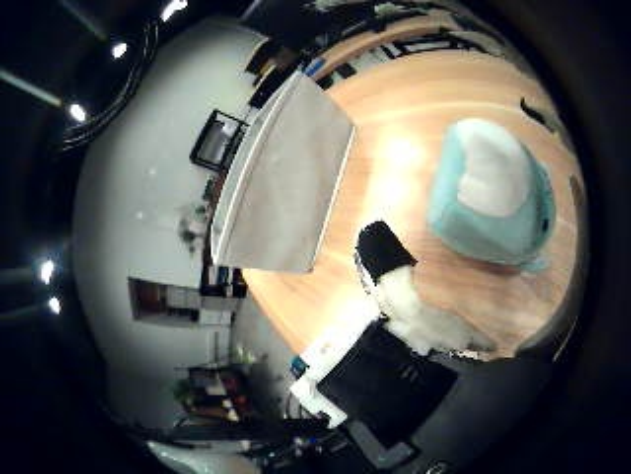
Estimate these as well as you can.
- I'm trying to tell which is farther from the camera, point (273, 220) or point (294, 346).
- Point (294, 346) lies farther out.
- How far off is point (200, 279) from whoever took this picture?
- I'd estimate 211.9 cm.
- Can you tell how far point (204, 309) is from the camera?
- Roughly 218.8 cm.
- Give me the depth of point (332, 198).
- 25.6 cm or so.
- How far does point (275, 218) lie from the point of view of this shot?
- Somewhere near 19.8 cm.
